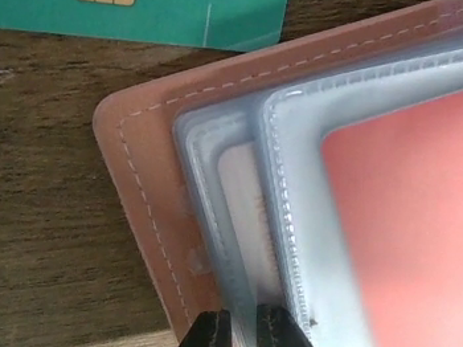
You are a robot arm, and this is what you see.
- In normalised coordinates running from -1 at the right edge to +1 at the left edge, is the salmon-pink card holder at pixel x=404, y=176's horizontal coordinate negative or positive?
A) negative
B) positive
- A
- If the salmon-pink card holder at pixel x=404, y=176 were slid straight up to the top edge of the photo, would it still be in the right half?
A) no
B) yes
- B
